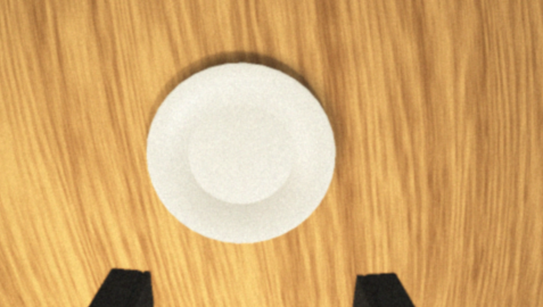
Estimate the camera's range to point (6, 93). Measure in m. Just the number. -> 0.373
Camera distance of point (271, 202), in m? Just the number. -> 0.414
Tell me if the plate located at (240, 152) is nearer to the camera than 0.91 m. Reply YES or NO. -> YES.
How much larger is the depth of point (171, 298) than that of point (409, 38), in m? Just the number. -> 0.071
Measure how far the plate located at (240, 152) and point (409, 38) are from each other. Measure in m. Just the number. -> 0.196
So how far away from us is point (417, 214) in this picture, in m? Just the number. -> 0.435
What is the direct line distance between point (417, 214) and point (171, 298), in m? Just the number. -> 0.288
